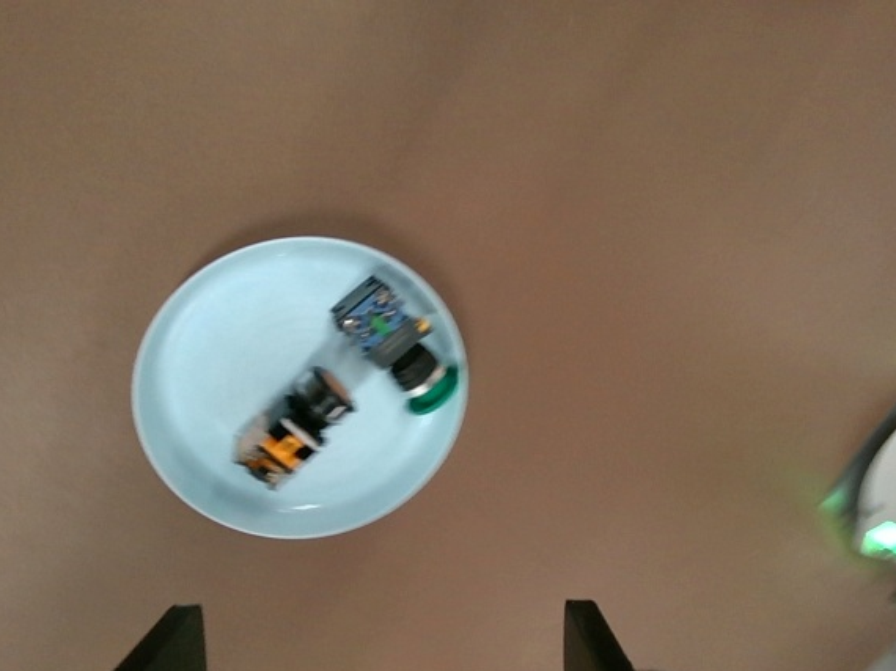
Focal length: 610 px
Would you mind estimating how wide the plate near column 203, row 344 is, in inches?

7.4 inches

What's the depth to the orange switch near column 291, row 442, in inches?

Approximately 13.0 inches.

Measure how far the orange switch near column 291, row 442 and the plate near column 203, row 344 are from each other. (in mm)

It comes to 74 millimeters.

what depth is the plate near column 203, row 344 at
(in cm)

Roughly 33.7 centimeters.

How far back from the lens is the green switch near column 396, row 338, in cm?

33.5 centimeters.

